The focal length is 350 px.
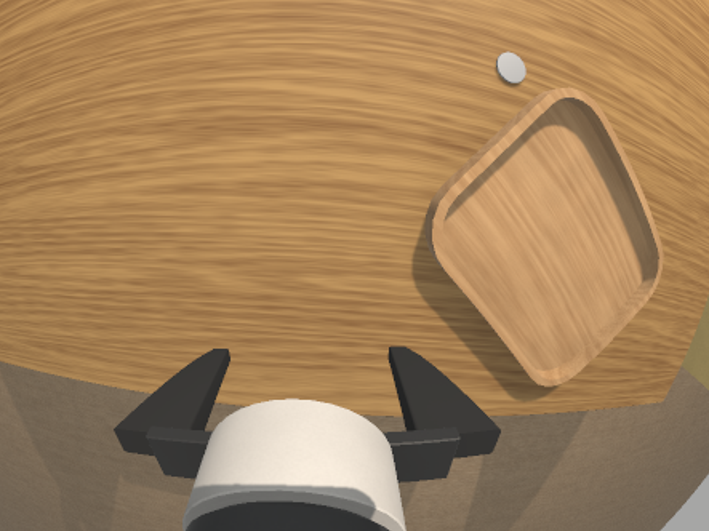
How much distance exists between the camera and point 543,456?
144.3cm

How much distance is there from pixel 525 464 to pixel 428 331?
176.5 centimetres

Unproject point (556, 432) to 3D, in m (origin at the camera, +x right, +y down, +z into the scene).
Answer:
(1.028, 0.779, 1.394)

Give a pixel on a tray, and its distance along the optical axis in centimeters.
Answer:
[549, 235], 21.3 centimeters

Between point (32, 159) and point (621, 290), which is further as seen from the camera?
point (621, 290)

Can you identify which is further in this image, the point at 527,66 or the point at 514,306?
the point at 514,306

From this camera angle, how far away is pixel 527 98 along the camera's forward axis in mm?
189

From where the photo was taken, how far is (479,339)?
23.6 centimetres

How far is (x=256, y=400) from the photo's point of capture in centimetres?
24.0

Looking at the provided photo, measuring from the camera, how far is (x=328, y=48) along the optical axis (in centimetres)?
17.6

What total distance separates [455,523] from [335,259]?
82.68 inches

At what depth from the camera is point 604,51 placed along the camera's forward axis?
7.02 inches

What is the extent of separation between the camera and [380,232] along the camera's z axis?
0.688 feet

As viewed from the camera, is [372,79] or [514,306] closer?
[372,79]

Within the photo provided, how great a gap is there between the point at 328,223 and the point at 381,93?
84 millimetres

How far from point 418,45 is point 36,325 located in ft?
1.182

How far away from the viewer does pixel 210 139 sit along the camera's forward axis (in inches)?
7.31

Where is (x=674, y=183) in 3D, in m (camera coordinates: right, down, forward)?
(0.277, -0.082, 0.209)

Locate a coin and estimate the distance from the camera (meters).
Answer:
[511, 67], 0.181 meters
